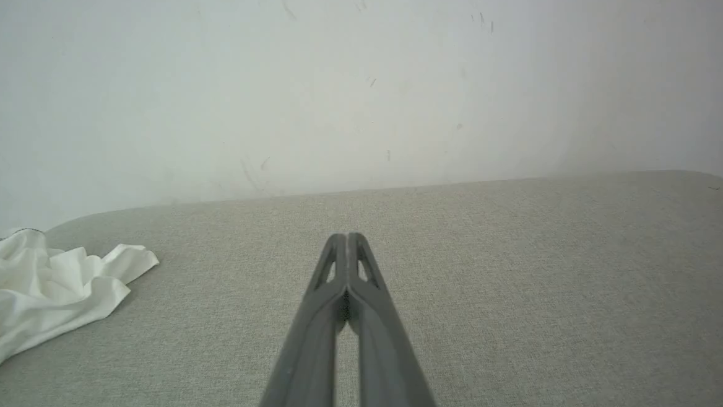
(1) I'm trying to figure out if the point at (187, 157) or the point at (426, 297) is closer to the camera. Which? Tell me briefly.
Solution: I'd say the point at (426, 297).
(2) For the log: distance between the point at (476, 365) and the point at (426, 297)? Tell me briefly.
Solution: It's about 2.5 inches.
(3) Looking at this photo, what's the depth of the point at (466, 24)? Tell me briefly.
Solution: The camera is 17.5 inches from the point at (466, 24).
(4) What distance separates the point at (166, 126) from the point at (466, 24)? Tell me briefly.
Solution: Around 19.8 inches, point to point.
(5) I'm wondering how far the point at (187, 157) is from the point at (699, 194). Tell me briefly.
Solution: I get 31.3 inches.
(6) How far is the point at (699, 194) from me, looking through this camera? Tell me briefly.
Solution: Somewhere near 16.2 inches.
(7) What's the z-distance of the point at (476, 365) from the camera? Tell me briefly.
Solution: 8.3 inches or so.
